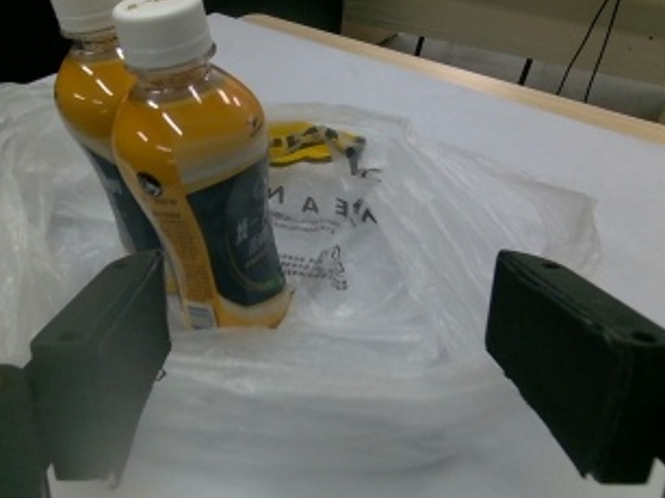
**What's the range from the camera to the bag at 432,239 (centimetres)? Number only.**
26.7

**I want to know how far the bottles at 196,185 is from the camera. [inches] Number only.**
6.3

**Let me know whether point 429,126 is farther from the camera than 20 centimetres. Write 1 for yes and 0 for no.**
1

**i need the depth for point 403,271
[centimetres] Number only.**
25.8

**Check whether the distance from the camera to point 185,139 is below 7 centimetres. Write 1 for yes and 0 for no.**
0

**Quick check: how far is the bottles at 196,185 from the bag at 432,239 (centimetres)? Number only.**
14.9

